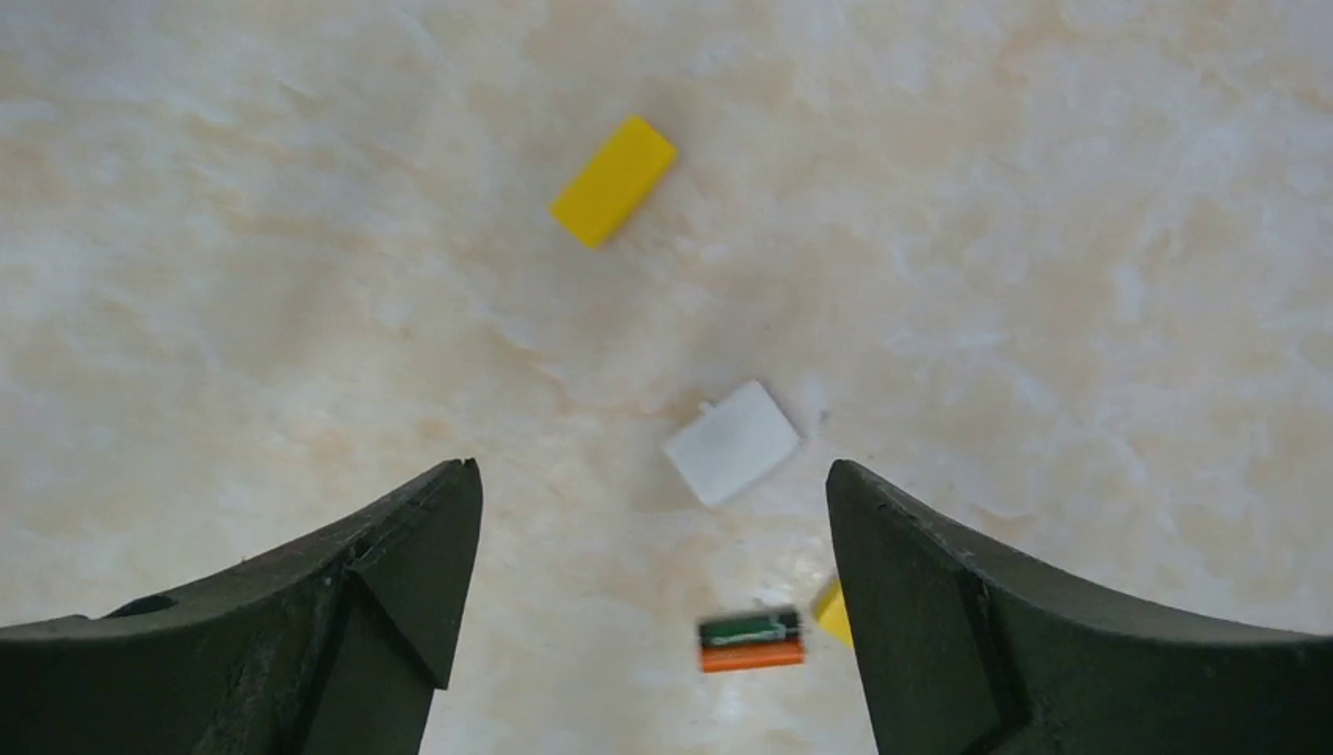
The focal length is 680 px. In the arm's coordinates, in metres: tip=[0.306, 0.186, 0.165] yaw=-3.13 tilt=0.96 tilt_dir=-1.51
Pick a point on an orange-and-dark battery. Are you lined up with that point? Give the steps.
Orange-and-dark battery: at (775, 653)
Spot straight below the gripper: (677, 459)
Gap right in the image ≈ 0.040 m
Gap up in the image ≈ -0.079 m
Image right, in the arm's axes = (cos(yaw), sin(yaw)) = (cos(-3.13), sin(-3.13)) = (-1.000, -0.012)
Image up, in the arm's axes = (-sin(yaw), cos(yaw)) = (0.012, -1.000)
Move = gap right × image right + gap up × image up = 0.040 × (-1.000, -0.012) + (-0.079) × (0.012, -1.000) = (-0.041, 0.079) m
Goal = tip + move = (0.306, 0.186) + (-0.041, 0.079) = (0.265, 0.265) m
Distance to move = √((-0.041)² + 0.079²) = 0.089 m
Lined up (within 0.02 m)? 0.089 ≥ 0.02, so no
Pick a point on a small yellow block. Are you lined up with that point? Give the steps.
Small yellow block: at (613, 184)
Spot straight below the gripper: (677, 459)
Gap right in the image ≈ -0.026 m
Gap up in the image ≈ 0.110 m
Image right, in the arm's axes = (cos(yaw), sin(yaw)) = (cos(-3.13), sin(-3.13)) = (-1.000, -0.012)
Image up, in the arm's axes = (-sin(yaw), cos(yaw)) = (0.012, -1.000)
Move = gap right × image right + gap up × image up = -0.026 × (-1.000, -0.012) + 0.110 × (0.012, -1.000) = (0.027, -0.110) m
Goal = tip + move = (0.306, 0.186) + (0.027, -0.110) = (0.333, 0.076) m
Distance to move = √(0.027² + (-0.110)²) = 0.113 m
Lined up (within 0.02 m)? 0.113 ≥ 0.02, so no
